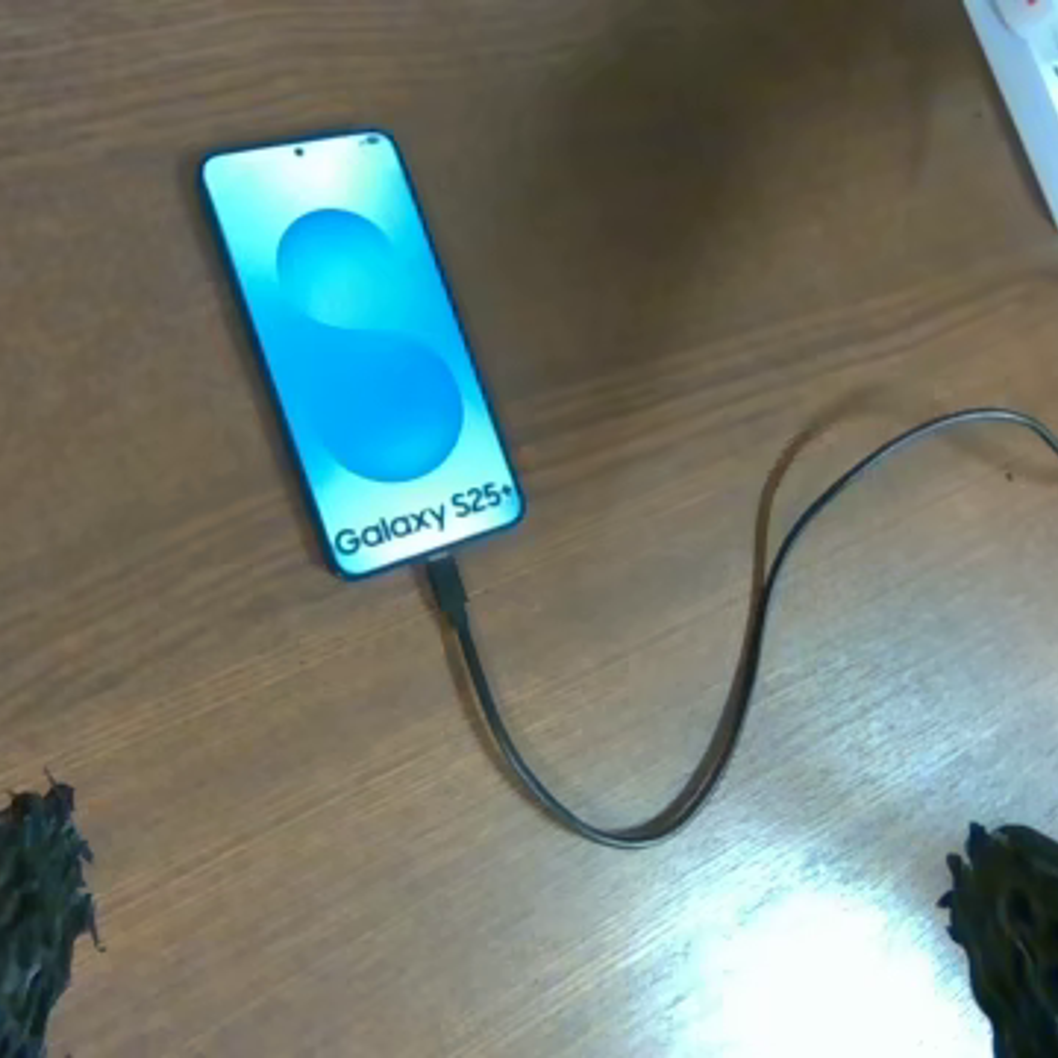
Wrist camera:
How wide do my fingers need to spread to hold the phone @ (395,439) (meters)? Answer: Around 0.073 m across.
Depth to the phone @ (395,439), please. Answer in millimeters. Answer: 343 mm or so.
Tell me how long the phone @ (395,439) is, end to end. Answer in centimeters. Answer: 15.8 cm end to end.
